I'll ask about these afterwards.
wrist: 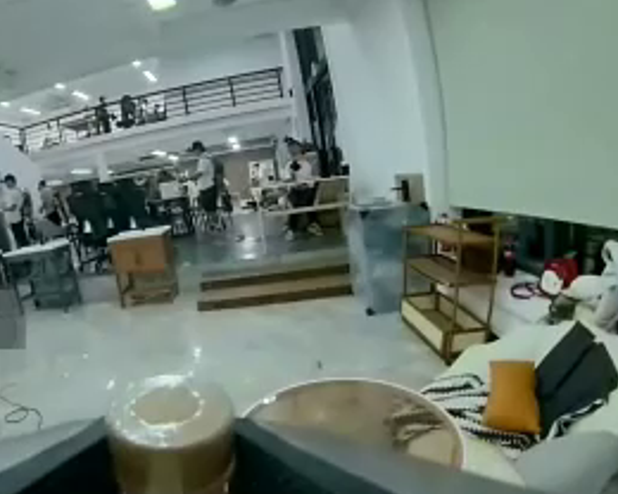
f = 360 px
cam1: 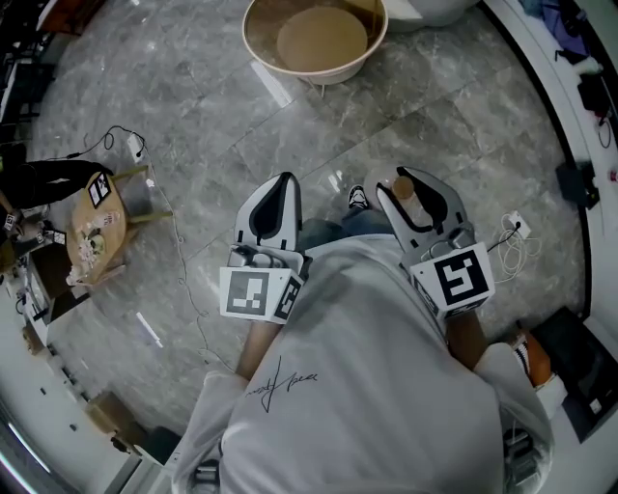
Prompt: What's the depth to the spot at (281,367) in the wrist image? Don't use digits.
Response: two hundred thirteen centimetres

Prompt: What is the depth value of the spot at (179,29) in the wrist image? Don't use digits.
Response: three hundred fourteen centimetres

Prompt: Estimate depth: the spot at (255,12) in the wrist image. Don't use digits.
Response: three hundred twenty-six centimetres

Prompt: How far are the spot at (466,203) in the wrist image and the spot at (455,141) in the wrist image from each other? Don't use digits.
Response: forty-three centimetres

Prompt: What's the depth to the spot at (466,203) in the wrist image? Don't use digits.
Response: two hundred fifty-seven centimetres

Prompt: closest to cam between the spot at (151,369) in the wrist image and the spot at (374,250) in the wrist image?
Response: the spot at (151,369) in the wrist image

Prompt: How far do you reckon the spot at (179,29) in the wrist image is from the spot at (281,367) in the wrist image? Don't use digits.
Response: three hundred twenty-nine centimetres

